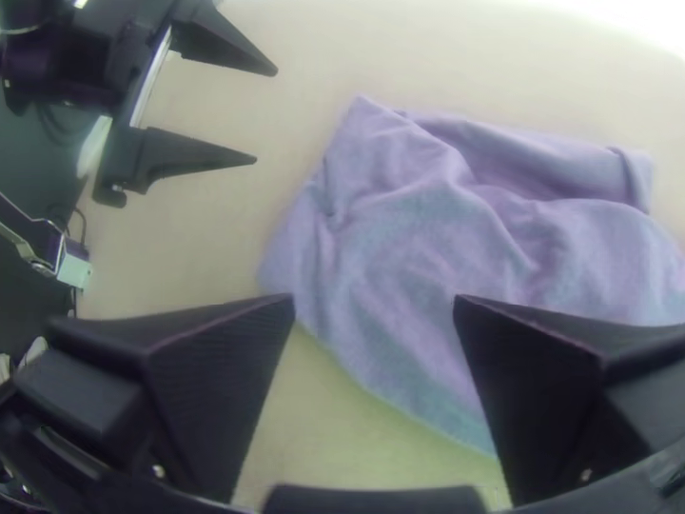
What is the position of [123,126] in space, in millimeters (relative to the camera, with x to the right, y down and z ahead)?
(-131, -70, 148)

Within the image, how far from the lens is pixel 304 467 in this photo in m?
0.208

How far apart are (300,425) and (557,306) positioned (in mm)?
189

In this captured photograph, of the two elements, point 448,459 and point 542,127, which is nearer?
point 448,459

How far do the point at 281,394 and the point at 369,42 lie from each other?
0.357m

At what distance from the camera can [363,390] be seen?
0.207 metres

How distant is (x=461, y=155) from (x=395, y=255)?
8.1 cm

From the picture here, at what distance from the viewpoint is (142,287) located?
35.3cm

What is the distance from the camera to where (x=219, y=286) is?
11.44 inches

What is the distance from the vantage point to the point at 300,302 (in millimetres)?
223

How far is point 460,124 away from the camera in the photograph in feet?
0.667

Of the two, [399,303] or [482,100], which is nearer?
[399,303]

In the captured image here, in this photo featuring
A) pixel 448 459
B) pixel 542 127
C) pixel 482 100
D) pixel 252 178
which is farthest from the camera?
pixel 252 178

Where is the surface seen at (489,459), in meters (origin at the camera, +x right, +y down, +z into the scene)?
(0.085, 0.129, 0.159)

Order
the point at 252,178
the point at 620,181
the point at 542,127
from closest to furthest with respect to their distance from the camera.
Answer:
the point at 620,181 < the point at 542,127 < the point at 252,178

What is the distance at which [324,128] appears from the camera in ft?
0.952

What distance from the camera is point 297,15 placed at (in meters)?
0.397

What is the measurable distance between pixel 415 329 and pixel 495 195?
0.292 ft

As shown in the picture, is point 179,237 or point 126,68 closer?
point 126,68

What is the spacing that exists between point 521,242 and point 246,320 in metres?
0.144

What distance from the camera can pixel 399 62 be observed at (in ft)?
0.908

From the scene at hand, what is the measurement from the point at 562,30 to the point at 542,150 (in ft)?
0.601

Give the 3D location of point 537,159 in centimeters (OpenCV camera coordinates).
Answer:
(11.7, -5.7, 16.5)
